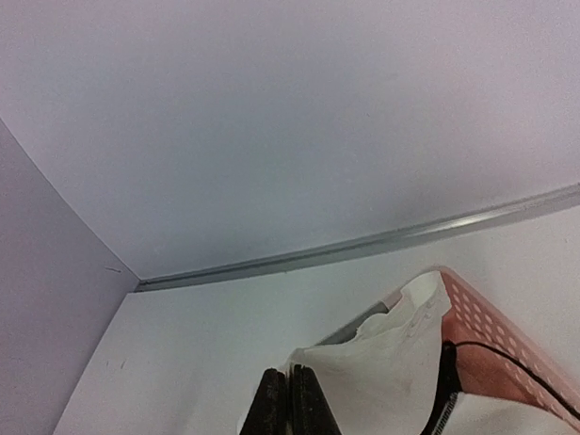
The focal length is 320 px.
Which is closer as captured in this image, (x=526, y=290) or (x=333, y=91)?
(x=526, y=290)

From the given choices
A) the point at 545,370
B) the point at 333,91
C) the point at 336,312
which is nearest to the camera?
the point at 545,370

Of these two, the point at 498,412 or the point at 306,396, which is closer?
the point at 306,396

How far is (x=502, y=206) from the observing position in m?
0.383

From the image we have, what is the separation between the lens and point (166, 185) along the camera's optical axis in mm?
534

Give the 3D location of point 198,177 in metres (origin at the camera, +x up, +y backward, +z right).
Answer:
(0.064, -0.503, -0.147)

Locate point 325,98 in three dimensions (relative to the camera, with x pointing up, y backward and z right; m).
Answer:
(0.143, -0.370, 0.042)

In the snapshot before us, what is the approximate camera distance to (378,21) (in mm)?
294

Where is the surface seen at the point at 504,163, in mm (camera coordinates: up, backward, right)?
(71, -356, 280)

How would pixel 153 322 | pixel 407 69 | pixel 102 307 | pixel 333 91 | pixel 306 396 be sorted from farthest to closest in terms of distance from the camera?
1. pixel 102 307
2. pixel 153 322
3. pixel 333 91
4. pixel 407 69
5. pixel 306 396

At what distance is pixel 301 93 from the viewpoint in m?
0.373

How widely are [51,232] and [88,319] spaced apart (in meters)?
0.222

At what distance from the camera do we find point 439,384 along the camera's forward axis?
0.777 ft

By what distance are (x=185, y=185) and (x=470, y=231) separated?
1.442 feet

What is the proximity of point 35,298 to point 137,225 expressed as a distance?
296 mm

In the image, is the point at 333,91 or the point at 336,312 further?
the point at 336,312

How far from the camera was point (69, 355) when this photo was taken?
1.845 feet

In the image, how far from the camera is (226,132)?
435 millimetres

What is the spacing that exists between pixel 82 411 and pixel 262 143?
605mm

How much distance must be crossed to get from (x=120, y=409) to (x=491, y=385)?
1.759 feet

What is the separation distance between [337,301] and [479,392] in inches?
8.63

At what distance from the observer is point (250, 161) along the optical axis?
45.9 centimetres

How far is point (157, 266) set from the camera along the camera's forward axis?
720 mm
